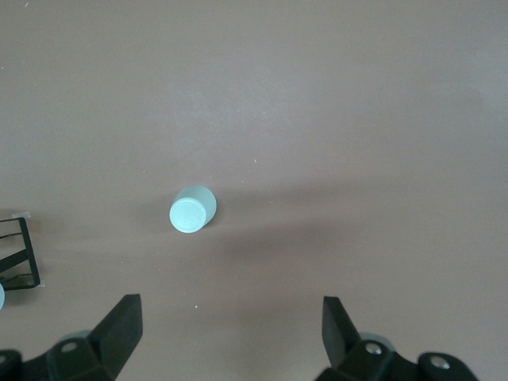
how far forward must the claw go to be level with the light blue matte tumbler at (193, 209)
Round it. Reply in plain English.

For the fingertips to be even with the light blue matte tumbler at (193, 209), the arm must advance 31 cm.

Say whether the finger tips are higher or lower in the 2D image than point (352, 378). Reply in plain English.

In the 2D image, the finger tips appear higher than point (352, 378).

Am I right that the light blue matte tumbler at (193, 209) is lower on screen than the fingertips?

No.

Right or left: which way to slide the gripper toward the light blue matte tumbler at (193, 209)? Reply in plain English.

With respect to the fingers, the light blue matte tumbler at (193, 209) is located on the left.

